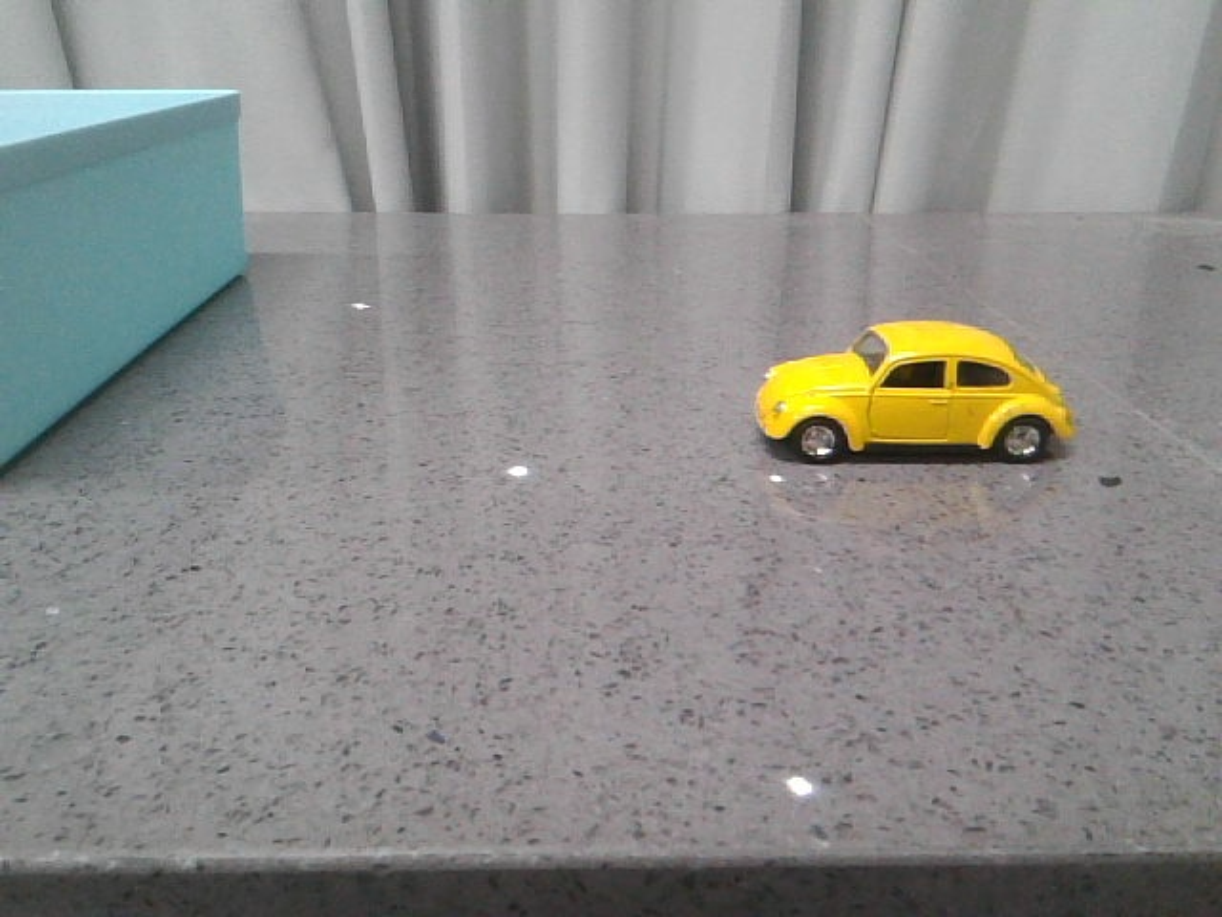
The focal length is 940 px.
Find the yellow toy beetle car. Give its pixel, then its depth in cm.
(928, 383), 31.3 cm
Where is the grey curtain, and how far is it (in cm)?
(350, 107), 79.1 cm
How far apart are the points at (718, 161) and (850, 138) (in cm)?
10.3
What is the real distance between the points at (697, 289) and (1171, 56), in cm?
39.9
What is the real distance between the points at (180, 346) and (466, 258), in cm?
36.1
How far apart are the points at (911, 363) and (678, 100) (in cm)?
52.2
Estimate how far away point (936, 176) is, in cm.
76.0
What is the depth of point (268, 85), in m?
0.71
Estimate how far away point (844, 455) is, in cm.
31.6
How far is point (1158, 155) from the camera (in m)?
0.74
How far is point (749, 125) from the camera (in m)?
0.72
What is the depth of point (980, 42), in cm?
73.7
